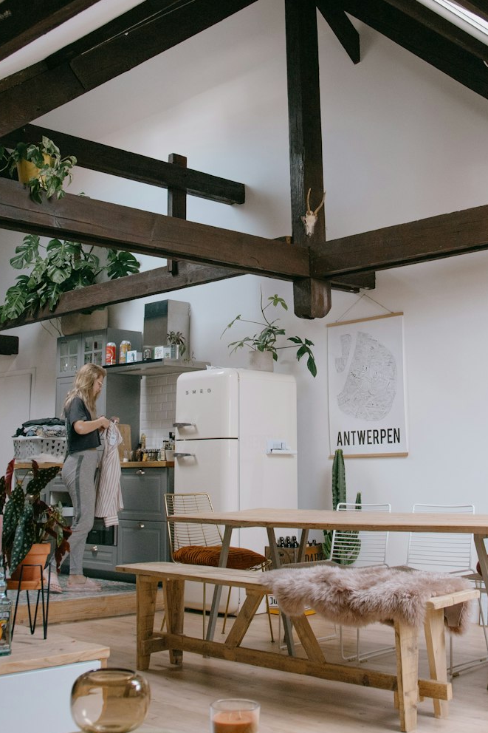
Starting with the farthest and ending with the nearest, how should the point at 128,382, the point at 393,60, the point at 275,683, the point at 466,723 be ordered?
1. the point at 128,382
2. the point at 393,60
3. the point at 275,683
4. the point at 466,723

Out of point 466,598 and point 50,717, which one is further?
point 466,598

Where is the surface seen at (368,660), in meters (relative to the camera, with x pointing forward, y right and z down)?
(4.35, 0.68, 1.60)

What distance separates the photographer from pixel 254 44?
7745 mm

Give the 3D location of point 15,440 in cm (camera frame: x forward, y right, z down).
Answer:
(886, -244, 79)

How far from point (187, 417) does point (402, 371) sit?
1760 millimetres

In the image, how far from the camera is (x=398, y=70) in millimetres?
6664

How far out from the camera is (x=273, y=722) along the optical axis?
330cm

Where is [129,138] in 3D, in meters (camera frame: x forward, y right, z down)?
(9.04, -1.23, -2.47)

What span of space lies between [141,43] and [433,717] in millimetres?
4587

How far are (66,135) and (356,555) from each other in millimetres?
3770

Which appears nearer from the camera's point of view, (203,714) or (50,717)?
(50,717)

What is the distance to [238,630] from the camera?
4082 millimetres

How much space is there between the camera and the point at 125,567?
4.44m

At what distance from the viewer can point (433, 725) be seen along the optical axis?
10.6ft

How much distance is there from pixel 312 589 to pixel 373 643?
1726mm

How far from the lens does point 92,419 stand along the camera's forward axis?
6.08 meters

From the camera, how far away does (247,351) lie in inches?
297

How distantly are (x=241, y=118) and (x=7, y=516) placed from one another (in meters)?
5.84

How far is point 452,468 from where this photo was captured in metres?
6.07

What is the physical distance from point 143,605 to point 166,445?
10.9ft

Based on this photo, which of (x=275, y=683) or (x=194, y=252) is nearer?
(x=275, y=683)

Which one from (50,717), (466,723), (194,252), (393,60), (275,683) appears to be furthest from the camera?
(393,60)
